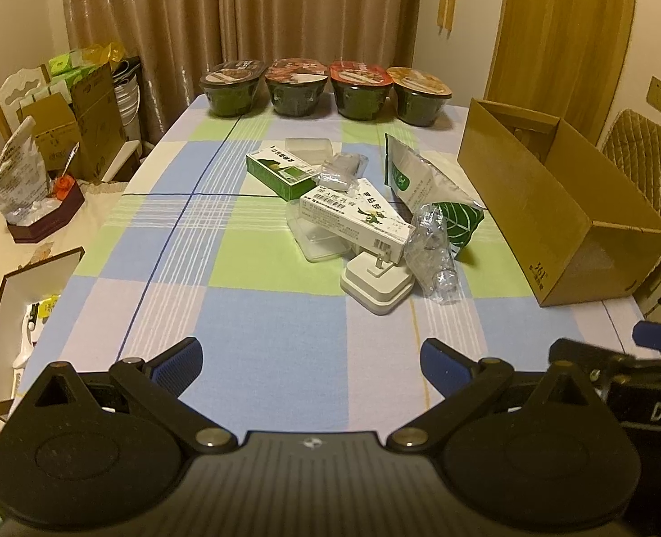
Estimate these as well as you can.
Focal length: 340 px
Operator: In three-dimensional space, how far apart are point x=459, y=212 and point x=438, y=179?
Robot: 1.9 inches
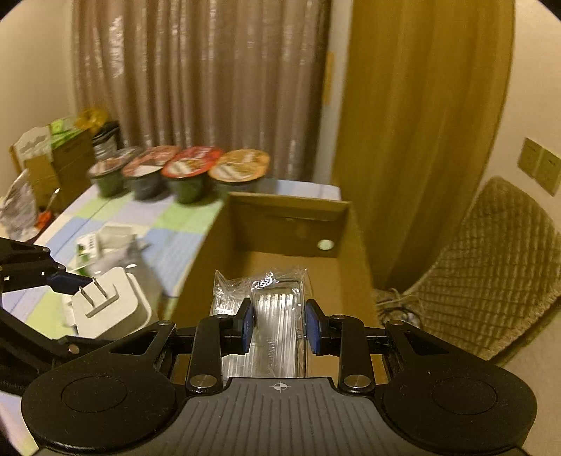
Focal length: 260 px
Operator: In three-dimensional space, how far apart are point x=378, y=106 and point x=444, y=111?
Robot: 7.8 inches
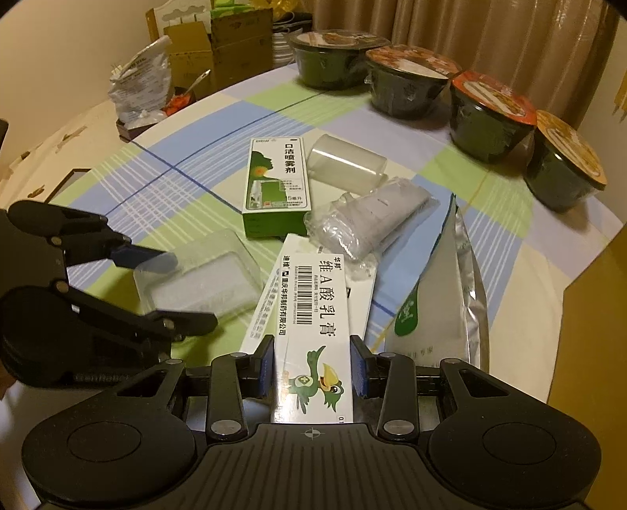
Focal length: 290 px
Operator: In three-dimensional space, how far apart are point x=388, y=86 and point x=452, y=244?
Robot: 11.9 inches
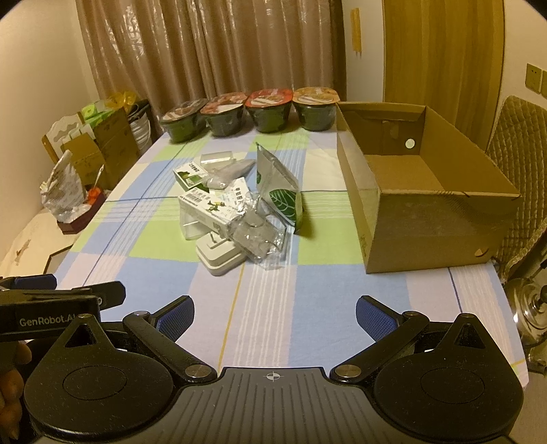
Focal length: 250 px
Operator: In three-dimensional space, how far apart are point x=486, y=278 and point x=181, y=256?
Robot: 18.6 inches
